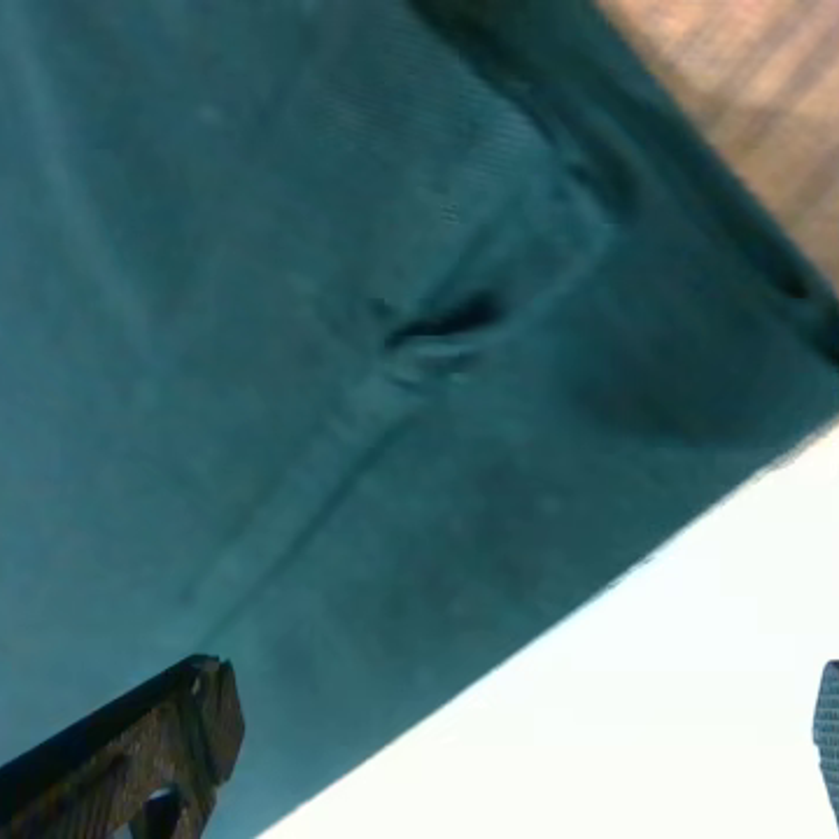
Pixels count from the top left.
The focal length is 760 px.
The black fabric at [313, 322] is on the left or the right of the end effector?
Left, no doubt.
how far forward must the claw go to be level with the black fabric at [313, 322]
Around 0.073 m forward.
